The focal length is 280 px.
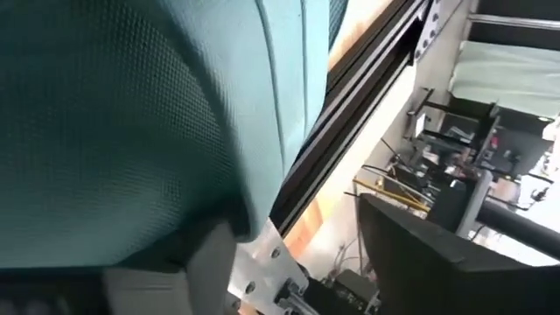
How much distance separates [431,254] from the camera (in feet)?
0.204

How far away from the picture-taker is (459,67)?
3.956 m

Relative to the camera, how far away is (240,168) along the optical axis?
0.260 ft

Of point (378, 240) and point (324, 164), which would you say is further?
point (324, 164)

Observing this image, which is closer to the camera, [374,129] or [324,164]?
[324,164]

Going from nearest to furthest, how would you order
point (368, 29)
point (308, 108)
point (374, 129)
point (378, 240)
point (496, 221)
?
point (378, 240) → point (308, 108) → point (368, 29) → point (374, 129) → point (496, 221)

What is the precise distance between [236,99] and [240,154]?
1.6cm

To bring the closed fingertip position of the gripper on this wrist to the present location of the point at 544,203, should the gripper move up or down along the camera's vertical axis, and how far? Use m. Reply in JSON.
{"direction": "down", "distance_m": 0.491}

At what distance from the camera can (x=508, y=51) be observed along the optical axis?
3577 mm

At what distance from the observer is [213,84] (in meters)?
0.060

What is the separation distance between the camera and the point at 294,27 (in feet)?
0.266

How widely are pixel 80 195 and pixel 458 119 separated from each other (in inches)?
157.26

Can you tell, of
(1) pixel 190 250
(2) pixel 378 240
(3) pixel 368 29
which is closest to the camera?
(1) pixel 190 250

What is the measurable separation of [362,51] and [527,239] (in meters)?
0.564

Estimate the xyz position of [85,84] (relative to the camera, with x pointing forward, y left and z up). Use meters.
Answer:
(0.074, 0.051, 0.018)

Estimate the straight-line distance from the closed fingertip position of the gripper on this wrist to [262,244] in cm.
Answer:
9.7

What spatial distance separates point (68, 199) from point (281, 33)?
0.268 ft

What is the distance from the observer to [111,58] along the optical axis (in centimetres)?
7.0

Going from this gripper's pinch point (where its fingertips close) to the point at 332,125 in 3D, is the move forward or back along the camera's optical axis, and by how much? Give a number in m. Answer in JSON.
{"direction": "forward", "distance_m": 0.139}

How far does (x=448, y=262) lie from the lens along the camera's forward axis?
2.27 inches

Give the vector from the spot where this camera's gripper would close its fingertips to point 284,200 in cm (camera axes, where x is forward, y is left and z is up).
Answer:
(12.1, 0.6, -1.8)

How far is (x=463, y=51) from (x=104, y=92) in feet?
15.909

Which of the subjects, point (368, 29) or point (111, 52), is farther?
point (368, 29)

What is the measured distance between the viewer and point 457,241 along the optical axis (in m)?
0.066

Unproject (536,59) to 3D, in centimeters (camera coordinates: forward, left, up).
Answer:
(341.5, -312.8, 115.4)

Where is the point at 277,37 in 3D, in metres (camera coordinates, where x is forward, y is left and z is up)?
(0.074, 0.000, 0.031)

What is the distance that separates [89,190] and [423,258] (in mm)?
98
